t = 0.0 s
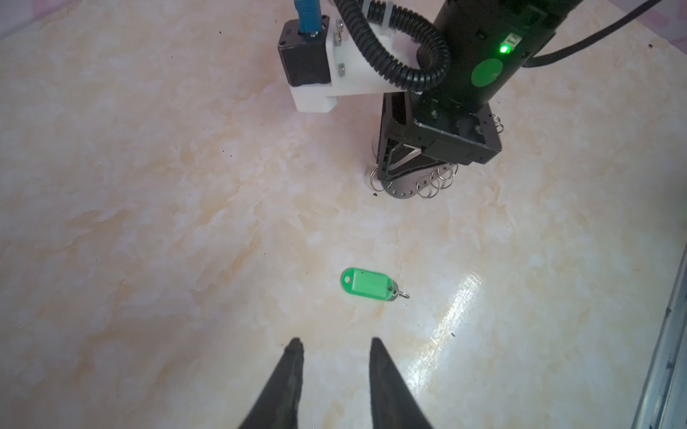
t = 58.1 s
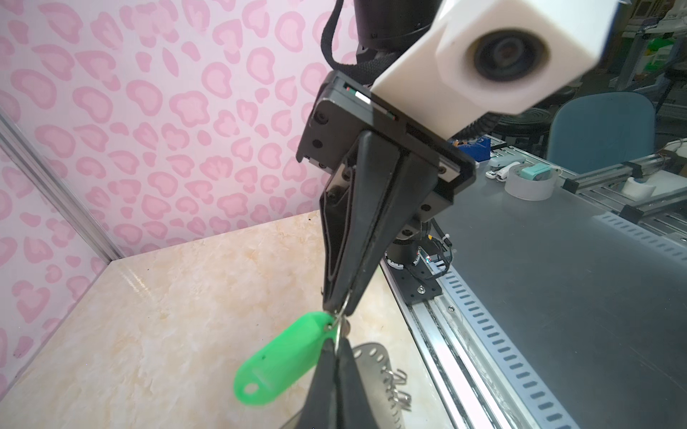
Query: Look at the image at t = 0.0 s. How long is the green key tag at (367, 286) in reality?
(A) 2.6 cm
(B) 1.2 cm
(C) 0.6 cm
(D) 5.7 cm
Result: (D) 5.7 cm
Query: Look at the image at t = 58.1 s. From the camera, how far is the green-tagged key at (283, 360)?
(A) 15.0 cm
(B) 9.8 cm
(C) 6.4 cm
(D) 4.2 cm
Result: (B) 9.8 cm
